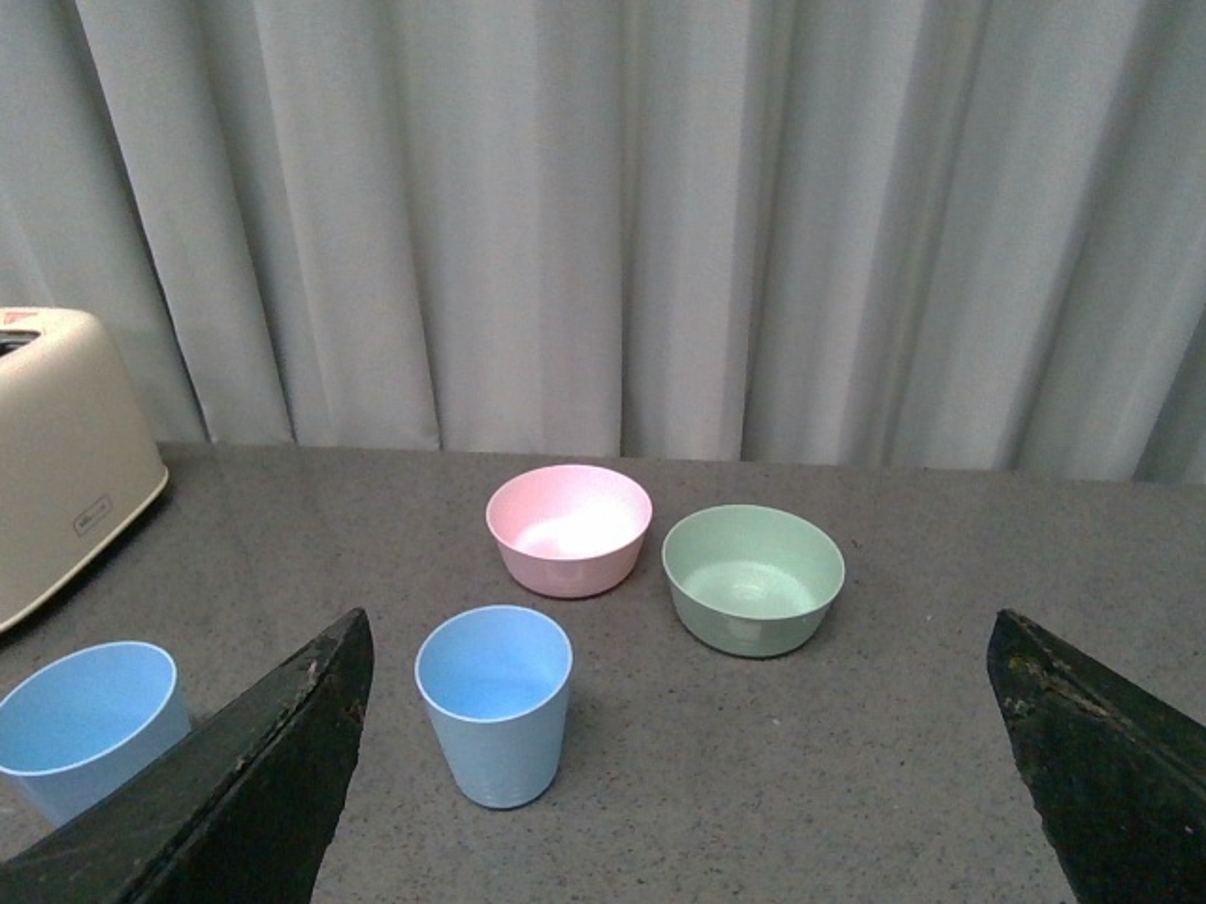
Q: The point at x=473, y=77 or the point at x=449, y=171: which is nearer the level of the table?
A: point at x=449, y=171
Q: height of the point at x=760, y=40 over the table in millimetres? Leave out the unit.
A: 341
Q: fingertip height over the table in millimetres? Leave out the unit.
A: 282
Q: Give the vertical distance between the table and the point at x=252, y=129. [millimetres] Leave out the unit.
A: 280
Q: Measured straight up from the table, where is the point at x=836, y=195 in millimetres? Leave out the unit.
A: 231
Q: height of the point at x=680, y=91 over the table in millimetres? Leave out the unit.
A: 307
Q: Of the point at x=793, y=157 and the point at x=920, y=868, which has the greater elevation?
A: point at x=793, y=157
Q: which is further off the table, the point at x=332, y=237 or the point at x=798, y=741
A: point at x=332, y=237
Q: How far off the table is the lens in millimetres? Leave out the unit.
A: 352
